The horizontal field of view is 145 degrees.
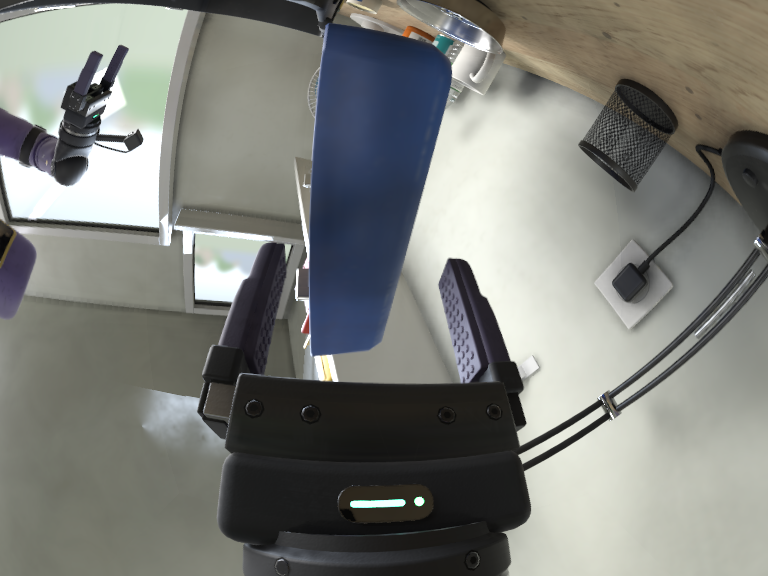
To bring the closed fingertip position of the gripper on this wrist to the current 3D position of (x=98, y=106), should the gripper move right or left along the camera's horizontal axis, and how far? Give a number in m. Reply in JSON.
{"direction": "left", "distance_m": 0.377}

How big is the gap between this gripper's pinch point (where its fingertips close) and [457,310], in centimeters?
4.4

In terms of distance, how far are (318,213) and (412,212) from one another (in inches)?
1.78

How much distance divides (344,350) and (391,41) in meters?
0.188

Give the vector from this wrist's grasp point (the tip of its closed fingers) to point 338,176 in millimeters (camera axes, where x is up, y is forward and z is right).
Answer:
(36, -11, -11)

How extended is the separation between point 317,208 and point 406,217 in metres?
0.043

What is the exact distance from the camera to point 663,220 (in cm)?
25.9

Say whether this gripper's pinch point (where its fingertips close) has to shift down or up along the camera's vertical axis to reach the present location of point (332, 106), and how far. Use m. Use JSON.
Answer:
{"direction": "up", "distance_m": 0.057}

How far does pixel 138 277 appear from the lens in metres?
1.282

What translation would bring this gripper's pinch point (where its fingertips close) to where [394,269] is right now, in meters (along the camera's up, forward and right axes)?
(0.000, 0.037, 0.014)

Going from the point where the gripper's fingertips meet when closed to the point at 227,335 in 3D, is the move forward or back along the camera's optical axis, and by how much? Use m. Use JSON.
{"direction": "back", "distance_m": 0.047}

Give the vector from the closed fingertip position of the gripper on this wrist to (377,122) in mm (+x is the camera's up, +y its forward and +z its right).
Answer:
(54, -25, 5)

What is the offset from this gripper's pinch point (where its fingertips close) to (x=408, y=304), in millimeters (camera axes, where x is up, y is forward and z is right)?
(-48, 564, 64)

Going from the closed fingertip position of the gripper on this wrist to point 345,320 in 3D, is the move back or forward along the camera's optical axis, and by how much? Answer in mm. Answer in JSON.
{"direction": "forward", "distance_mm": 58}

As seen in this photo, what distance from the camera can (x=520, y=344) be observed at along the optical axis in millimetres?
453

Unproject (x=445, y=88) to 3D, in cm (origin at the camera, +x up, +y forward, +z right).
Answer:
(8.0, 10.1, 2.5)

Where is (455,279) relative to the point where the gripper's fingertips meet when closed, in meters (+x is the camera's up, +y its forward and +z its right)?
(-0.007, -0.011, 0.036)

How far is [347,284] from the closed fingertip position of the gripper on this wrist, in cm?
3.8

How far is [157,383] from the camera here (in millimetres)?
1217

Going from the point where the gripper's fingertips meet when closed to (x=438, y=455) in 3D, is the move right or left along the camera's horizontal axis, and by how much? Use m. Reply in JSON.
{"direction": "right", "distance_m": 0.020}
